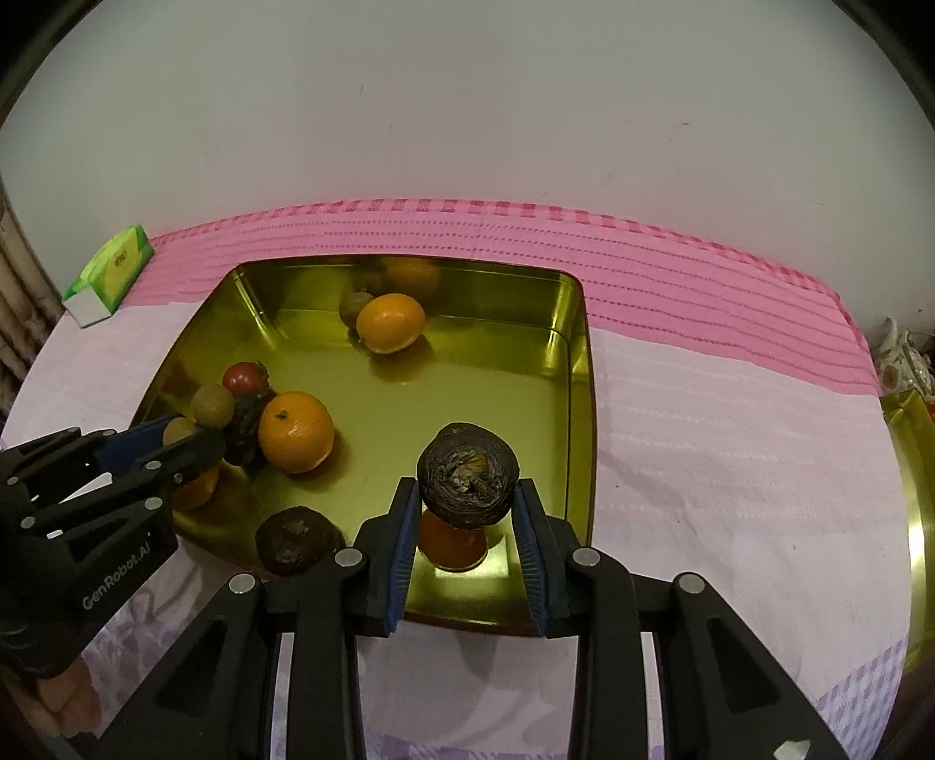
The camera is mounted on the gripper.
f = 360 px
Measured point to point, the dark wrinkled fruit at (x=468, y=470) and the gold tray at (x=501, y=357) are 11.6 cm apart.
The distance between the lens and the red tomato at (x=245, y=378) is 18.2 cm.
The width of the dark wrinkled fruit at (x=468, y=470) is 3.4 cm.
